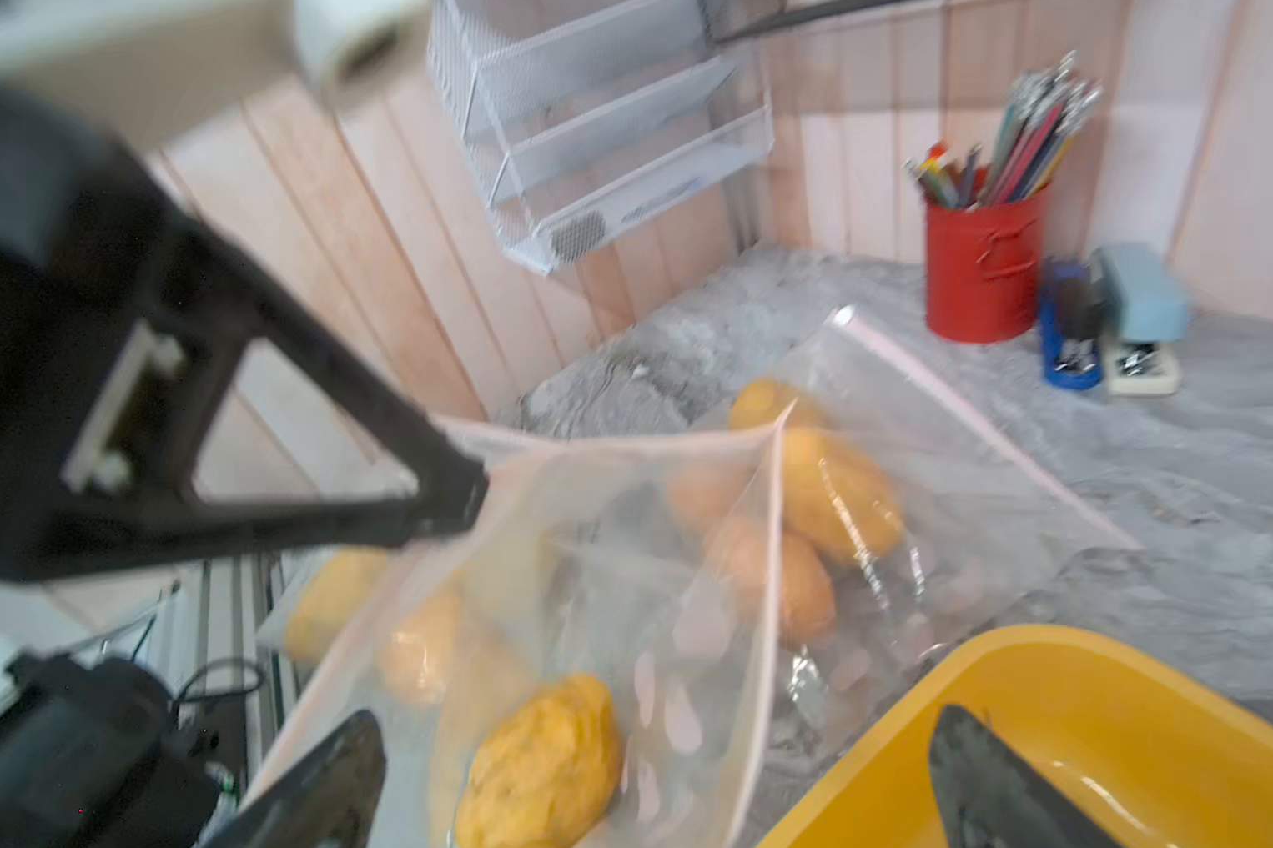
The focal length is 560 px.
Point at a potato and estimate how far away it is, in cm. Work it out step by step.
Location: (840, 508)
Edges: (802, 535), (867, 456)
Apparent size = sqrt((867 - 802)^2 + (535 - 456)^2) = 102 px
Real size ≈ 5.9 cm
Distance from the camera = focal length * real size / apparent size = 560 * 5.9 / 102 = 32.4 cm
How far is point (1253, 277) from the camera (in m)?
0.435
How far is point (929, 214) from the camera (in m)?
0.477
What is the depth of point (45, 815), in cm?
25.4
